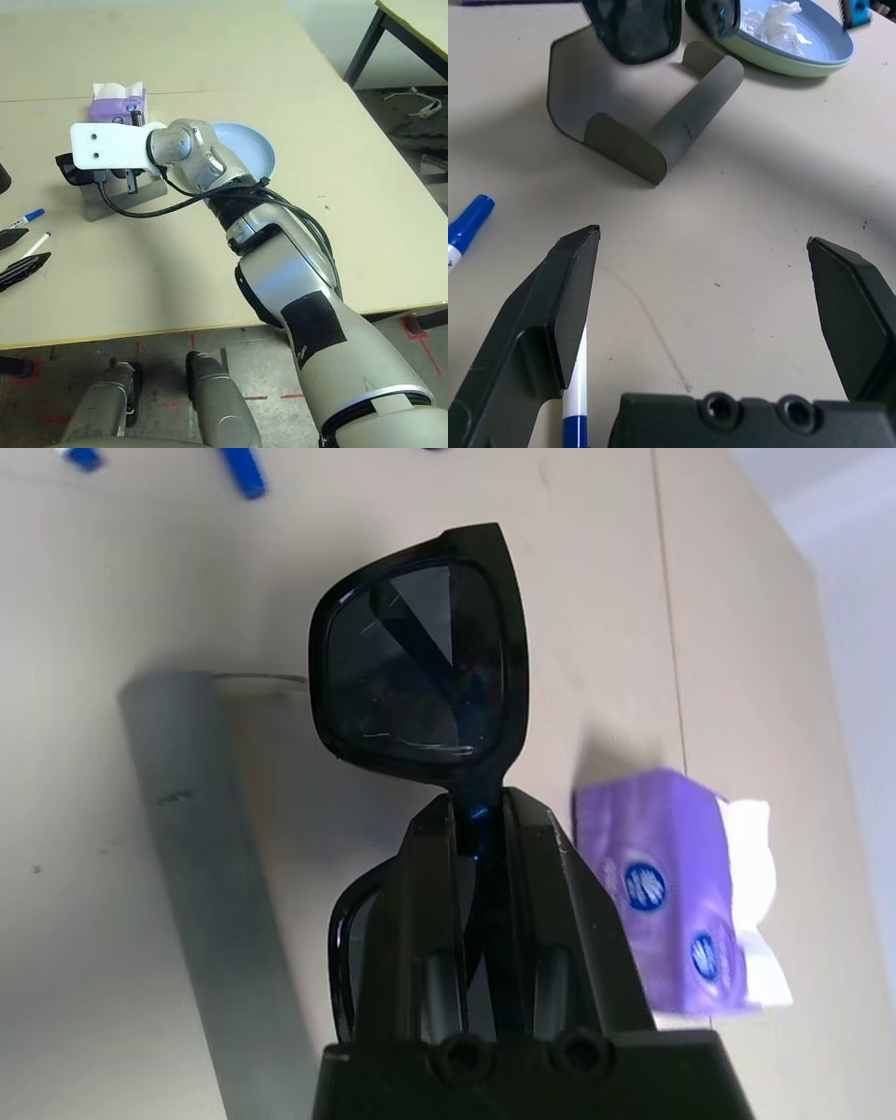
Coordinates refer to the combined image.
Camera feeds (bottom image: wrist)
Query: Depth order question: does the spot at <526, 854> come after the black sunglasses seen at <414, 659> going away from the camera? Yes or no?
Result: no
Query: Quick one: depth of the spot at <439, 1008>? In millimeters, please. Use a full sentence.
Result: The distance between the lens and the spot at <439, 1008> is 82 mm.
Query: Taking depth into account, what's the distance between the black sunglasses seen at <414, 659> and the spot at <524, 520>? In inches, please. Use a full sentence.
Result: The actual distance between the black sunglasses seen at <414, 659> and the spot at <524, 520> is close to 9.9 in.
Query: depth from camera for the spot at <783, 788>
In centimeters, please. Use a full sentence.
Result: From where the picture was taken, the spot at <783, 788> is about 59.4 cm away.
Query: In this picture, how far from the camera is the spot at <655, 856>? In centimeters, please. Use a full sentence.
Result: The spot at <655, 856> lies at roughly 27.0 cm from the camera.
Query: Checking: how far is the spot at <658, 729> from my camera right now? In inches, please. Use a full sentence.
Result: The spot at <658, 729> lies at roughly 16.2 in from the camera.
